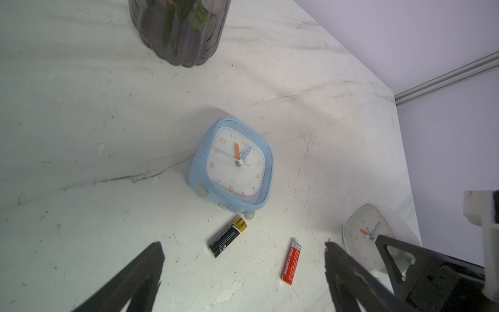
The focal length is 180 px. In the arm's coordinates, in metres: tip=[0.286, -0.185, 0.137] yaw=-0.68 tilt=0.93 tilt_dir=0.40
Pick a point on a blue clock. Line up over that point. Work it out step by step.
Blue clock: pixel (231, 173)
Where the gripper would land: (187, 234)
Error right in the image ≈ 0.032 m
Error up in the image ≈ 0.059 m
Image right, in the arm's axes = (cos(yaw), sin(yaw)) = (cos(-0.68), sin(-0.68)) = (0.778, -0.629)
Image up, in the arm's axes = (-sin(yaw), cos(yaw)) = (0.629, 0.778)
Move = error right × image right + error up × image up = 0.032 × (0.778, -0.629) + 0.059 × (0.629, 0.778) = (0.062, 0.026) m
Target = tip + move = (0.286, -0.185) + (0.062, 0.026) = (0.348, -0.159) m
Length of the move = √(0.062² + 0.026²) = 0.067 m
Already lined up (within 0.02 m)? 0.067 ≥ 0.02, so no
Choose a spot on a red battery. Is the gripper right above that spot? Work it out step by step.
Red battery: pixel (293, 255)
Where the gripper would land: (187, 234)
Error right in the image ≈ 0.145 m
Error up in the image ≈ -0.031 m
Image right, in the arm's axes = (cos(yaw), sin(yaw)) = (cos(-0.68), sin(-0.68)) = (0.778, -0.629)
Image up, in the arm's axes = (-sin(yaw), cos(yaw)) = (0.629, 0.778)
Move = error right × image right + error up × image up = 0.145 × (0.778, -0.629) + (-0.031) × (0.629, 0.778) = (0.093, -0.115) m
Target = tip + move = (0.286, -0.185) + (0.093, -0.115) = (0.379, -0.300) m
Length of the move = √(0.093² + (-0.115)²) = 0.148 m
Lined up (within 0.02 m)? 0.148 ≥ 0.02, so no
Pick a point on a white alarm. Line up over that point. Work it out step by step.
White alarm: pixel (359, 232)
Where the gripper would land: (187, 234)
Error right in the image ≈ 0.255 m
Error up in the image ≈ -0.006 m
Image right, in the arm's axes = (cos(yaw), sin(yaw)) = (cos(-0.68), sin(-0.68)) = (0.778, -0.629)
Image up, in the arm's axes = (-sin(yaw), cos(yaw)) = (0.629, 0.778)
Move = error right × image right + error up × image up = 0.255 × (0.778, -0.629) + (-0.006) × (0.629, 0.778) = (0.195, -0.165) m
Target = tip + move = (0.286, -0.185) + (0.195, -0.165) = (0.481, -0.350) m
Length of the move = √(0.195² + (-0.165)²) = 0.255 m
Already lined up (within 0.02 m)? 0.255 ≥ 0.02, so no
